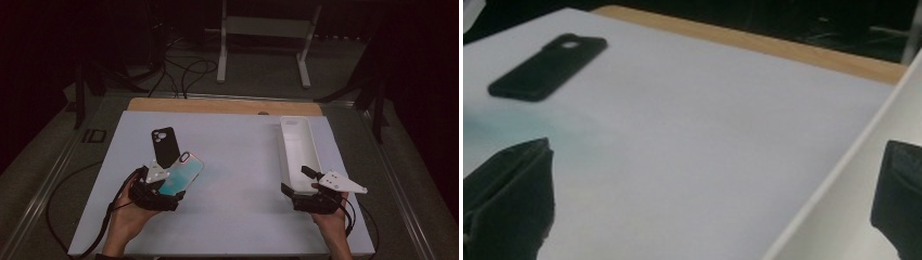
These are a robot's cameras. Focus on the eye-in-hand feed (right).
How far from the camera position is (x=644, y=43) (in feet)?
1.735

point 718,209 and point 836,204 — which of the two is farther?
point 718,209

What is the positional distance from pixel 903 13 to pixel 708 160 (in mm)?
1778

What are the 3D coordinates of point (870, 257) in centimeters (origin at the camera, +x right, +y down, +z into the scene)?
(10.6, 7.6, 23.0)

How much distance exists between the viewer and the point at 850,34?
1786mm

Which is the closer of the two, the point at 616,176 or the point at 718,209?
the point at 718,209

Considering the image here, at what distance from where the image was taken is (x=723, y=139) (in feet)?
1.100

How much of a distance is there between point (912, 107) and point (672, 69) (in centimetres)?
26.6

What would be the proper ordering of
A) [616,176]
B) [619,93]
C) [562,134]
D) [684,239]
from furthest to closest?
[619,93]
[562,134]
[616,176]
[684,239]

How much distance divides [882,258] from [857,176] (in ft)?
0.245

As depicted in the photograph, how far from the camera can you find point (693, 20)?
1647 mm

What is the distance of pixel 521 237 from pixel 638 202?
20.2 cm

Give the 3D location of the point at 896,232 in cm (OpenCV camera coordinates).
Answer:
(4.6, 2.3, 8.7)

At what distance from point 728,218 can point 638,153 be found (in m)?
0.103

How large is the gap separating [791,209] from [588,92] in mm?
259

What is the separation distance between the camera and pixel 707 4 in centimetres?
160.1

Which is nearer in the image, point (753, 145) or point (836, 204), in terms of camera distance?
point (836, 204)

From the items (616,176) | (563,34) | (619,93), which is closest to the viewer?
(616,176)

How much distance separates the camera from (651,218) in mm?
263

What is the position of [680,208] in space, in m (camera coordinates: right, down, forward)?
(-0.008, 0.056, 0.271)

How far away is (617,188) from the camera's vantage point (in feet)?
0.952

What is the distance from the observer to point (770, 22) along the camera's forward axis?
5.765 feet

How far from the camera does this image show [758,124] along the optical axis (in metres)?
0.353
